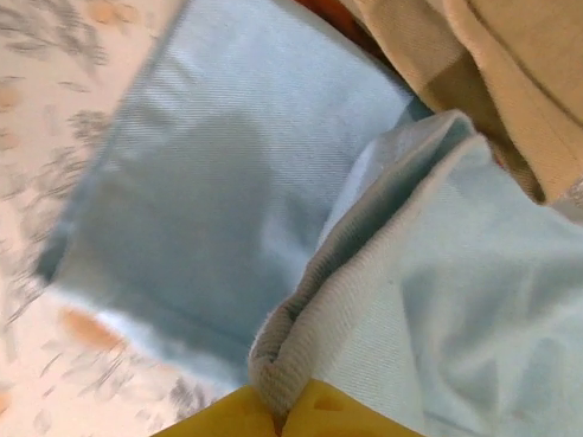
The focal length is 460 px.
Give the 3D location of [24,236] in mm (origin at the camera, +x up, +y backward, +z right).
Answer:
(-8, -207, -124)

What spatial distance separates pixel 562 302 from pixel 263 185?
21.1 cm

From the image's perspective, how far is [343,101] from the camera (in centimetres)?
24.3

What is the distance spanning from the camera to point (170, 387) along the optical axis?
0.234 metres

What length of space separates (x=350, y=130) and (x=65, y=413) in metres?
0.204

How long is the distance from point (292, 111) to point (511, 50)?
10.4 centimetres

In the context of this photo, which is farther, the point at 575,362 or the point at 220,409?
the point at 575,362

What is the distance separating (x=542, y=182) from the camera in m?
0.210

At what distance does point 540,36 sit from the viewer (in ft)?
0.696

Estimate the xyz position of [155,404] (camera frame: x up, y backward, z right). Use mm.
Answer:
(-97, -232, -70)

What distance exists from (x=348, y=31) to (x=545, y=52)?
9.0 cm

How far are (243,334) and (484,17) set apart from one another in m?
0.190

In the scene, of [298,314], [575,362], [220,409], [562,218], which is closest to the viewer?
[220,409]

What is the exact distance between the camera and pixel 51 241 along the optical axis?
8.31 inches

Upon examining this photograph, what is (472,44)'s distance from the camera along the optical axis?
0.185m

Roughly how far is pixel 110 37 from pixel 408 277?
0.204 meters

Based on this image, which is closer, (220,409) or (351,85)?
(220,409)

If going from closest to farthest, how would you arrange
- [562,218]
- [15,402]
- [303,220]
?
[15,402], [303,220], [562,218]

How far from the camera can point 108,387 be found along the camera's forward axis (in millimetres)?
222

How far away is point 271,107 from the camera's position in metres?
0.244

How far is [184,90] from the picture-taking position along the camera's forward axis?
23.4cm

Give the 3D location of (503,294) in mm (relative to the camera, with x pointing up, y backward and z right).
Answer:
(-48, -294, 133)

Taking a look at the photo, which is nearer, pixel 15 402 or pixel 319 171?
pixel 15 402
